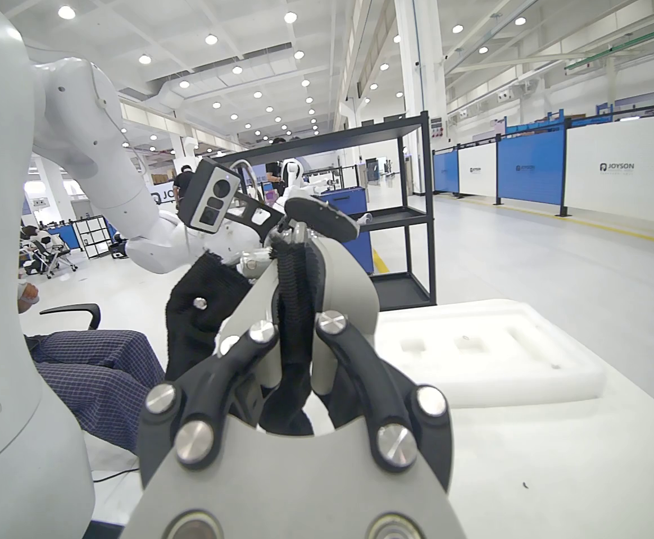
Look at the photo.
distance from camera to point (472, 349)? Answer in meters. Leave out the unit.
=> 0.45
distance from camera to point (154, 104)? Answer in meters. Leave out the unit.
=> 5.43
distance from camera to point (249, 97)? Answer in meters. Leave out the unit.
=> 5.93
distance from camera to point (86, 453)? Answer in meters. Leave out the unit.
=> 0.30
